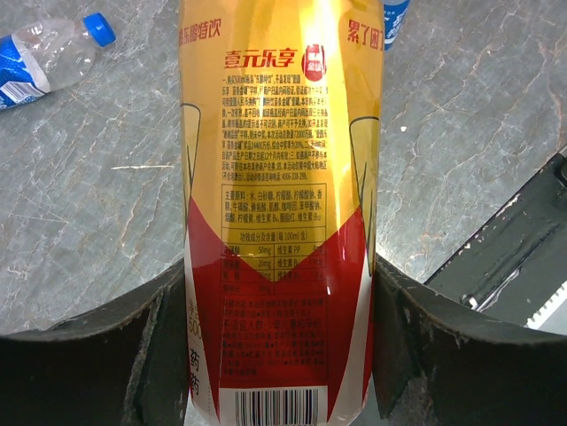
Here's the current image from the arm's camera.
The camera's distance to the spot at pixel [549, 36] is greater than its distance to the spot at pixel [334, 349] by 14 in.
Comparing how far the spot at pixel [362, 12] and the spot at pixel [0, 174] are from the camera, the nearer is the spot at pixel [362, 12].
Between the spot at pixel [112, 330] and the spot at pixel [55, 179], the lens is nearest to the spot at pixel [112, 330].
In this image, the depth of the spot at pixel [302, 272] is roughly 4 in.
